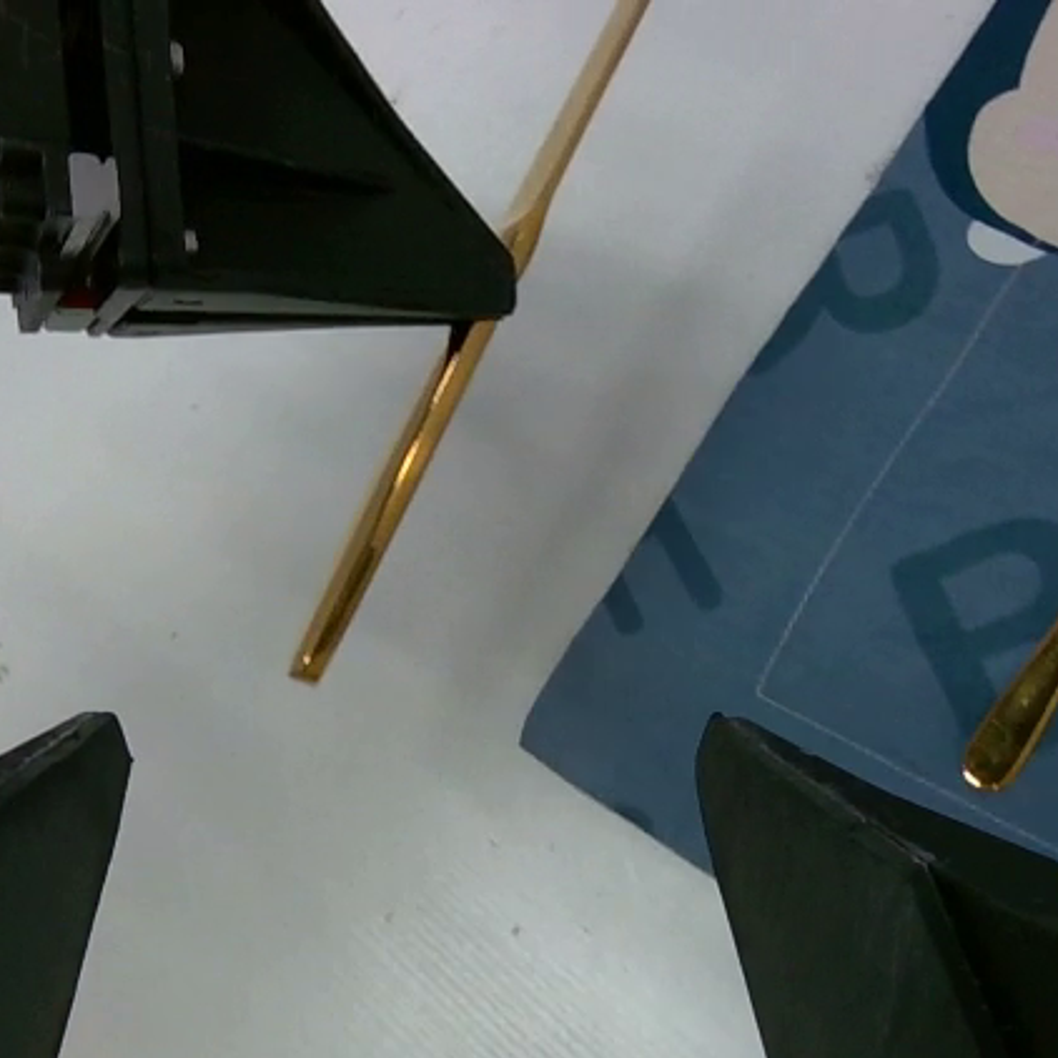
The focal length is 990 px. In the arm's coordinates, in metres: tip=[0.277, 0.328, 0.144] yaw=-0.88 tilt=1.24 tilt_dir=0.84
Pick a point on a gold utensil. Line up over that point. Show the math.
Gold utensil: pixel (394, 490)
Where the gripper would land: (627, 835)
Gap right in the picture: about -0.023 m
Gap up in the picture: about 0.065 m
Picture right, in the arm's axes = (cos(yaw), sin(yaw)) = (cos(-0.88), sin(-0.88)) = (0.637, -0.771)
Picture up, in the arm's axes = (-sin(yaw), cos(yaw)) = (0.771, 0.637)
Move = gap right * picture right + gap up * picture up = -0.023 * (0.637, -0.771) + 0.065 * (0.771, 0.637) = (0.035, 0.059) m
Goal = tip + move = (0.277, 0.328) + (0.035, 0.059) = (0.312, 0.387) m
Distance to move = sqrt(0.035^2 + 0.059^2) = 0.069 m
Lined up before moving (within 0.02 m)? 0.069 >= 0.02, so no
